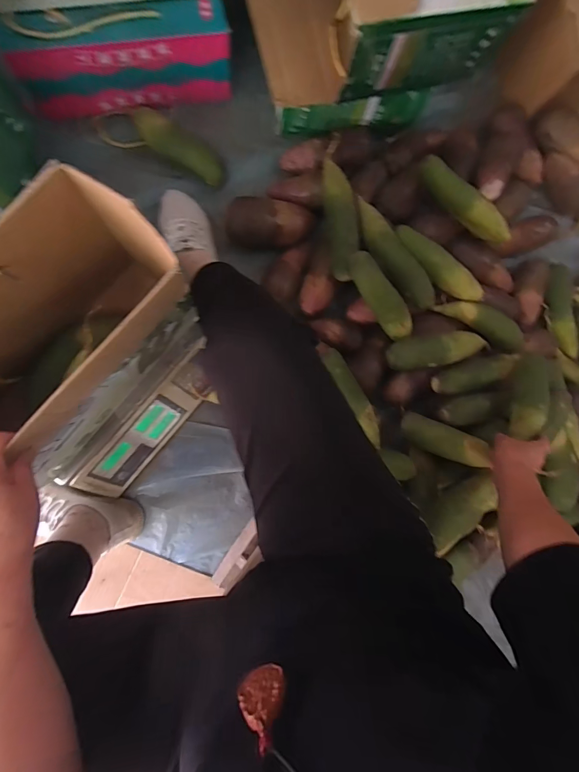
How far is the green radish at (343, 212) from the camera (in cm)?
63.9
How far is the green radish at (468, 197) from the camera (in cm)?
69.7
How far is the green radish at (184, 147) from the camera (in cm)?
64.8
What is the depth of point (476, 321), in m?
0.681
